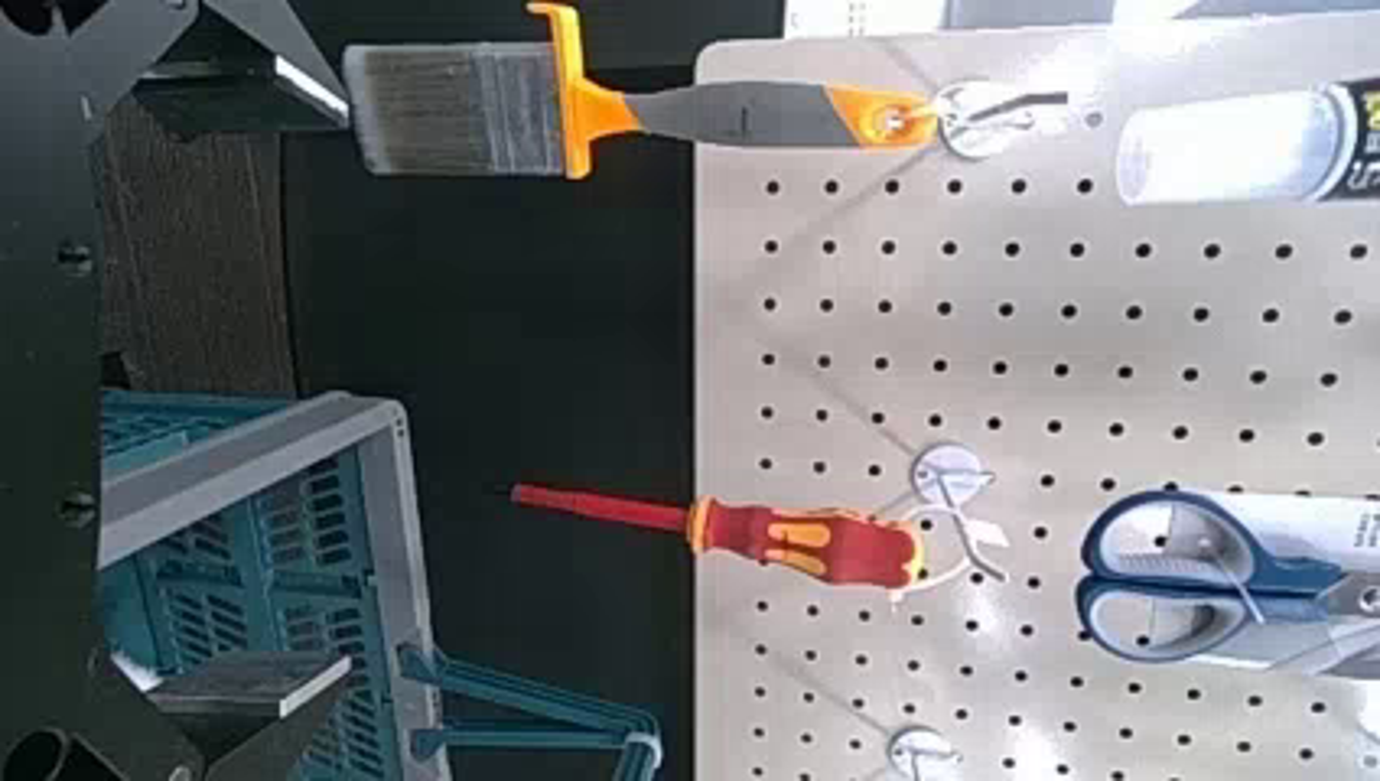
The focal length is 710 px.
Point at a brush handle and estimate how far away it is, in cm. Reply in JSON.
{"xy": [730, 112], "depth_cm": 26.9}
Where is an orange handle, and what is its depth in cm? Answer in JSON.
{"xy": [844, 548], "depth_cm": 29.6}
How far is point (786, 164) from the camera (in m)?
0.349
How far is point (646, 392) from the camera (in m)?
0.410
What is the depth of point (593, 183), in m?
0.386
